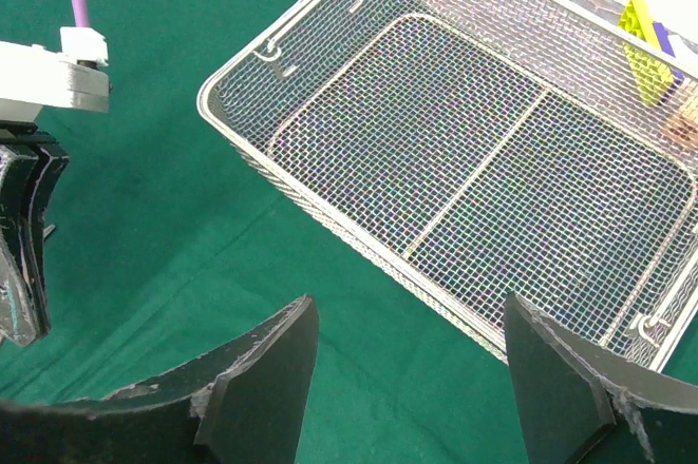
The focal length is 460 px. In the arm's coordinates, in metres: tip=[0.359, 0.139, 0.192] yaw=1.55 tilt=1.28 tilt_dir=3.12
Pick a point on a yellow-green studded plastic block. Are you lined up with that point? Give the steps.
Yellow-green studded plastic block: pixel (652, 71)
Going straight down, the gripper lands at: (408, 377)
Error right in the image ≈ 0.186 m
Error up in the image ≈ 0.223 m
Image right, in the arm's axes = (cos(yaw), sin(yaw)) = (cos(1.55), sin(1.55)) = (0.021, 1.000)
Image up, in the arm's axes = (-sin(yaw), cos(yaw)) = (-1.000, 0.021)
Move = error right × image right + error up × image up = 0.186 × (0.021, 1.000) + 0.223 × (-1.000, 0.021) = (-0.219, 0.191) m
Target = tip + move = (0.359, 0.139) + (-0.219, 0.191) = (0.140, 0.330) m
Length of the move = √((-0.219)² + 0.191²) = 0.291 m
Lined up (within 0.02 m)? 0.291 ≥ 0.02, so no
